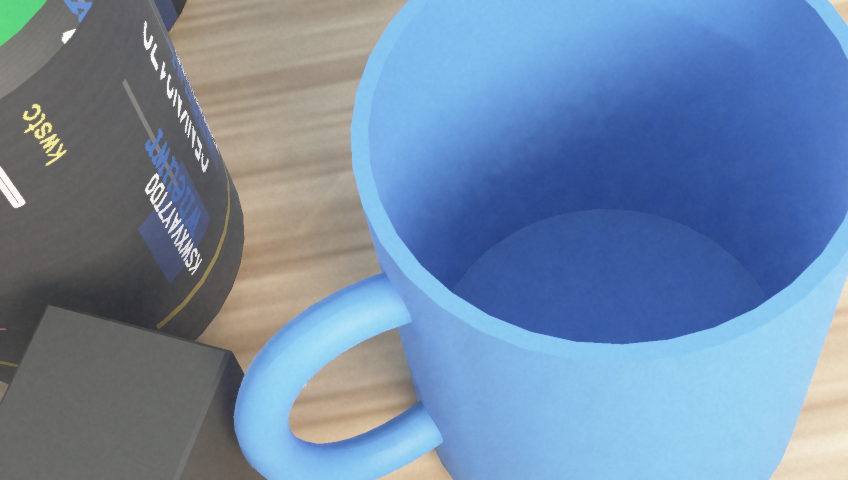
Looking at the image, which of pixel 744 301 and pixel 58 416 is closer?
pixel 58 416

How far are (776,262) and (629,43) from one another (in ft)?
0.211

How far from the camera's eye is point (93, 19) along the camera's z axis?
0.251 meters

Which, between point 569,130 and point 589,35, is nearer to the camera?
point 589,35

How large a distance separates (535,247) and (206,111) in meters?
0.098

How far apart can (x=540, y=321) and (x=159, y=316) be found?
8.8 centimetres

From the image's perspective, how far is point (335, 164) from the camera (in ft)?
1.204

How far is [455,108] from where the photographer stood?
28.8 cm

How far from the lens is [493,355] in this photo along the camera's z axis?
229 millimetres

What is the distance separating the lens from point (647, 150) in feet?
1.054

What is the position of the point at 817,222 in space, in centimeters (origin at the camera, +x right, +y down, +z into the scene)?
(7.7, -0.3, 27.9)

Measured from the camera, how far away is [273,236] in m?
0.359

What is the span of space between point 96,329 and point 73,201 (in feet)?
0.082

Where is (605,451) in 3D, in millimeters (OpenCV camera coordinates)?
(32, 37, 253)

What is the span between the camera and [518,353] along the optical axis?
0.223 metres

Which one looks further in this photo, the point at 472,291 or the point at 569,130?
the point at 472,291

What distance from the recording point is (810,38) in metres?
0.251
